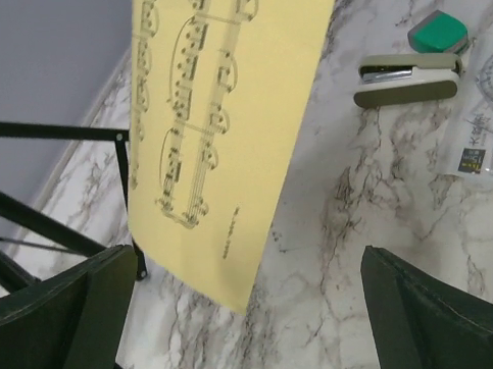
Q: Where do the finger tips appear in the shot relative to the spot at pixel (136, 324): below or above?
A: Above
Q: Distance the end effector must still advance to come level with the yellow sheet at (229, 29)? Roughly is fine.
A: 8 cm
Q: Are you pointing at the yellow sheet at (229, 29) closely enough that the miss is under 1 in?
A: No
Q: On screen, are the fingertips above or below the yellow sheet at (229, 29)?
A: Below
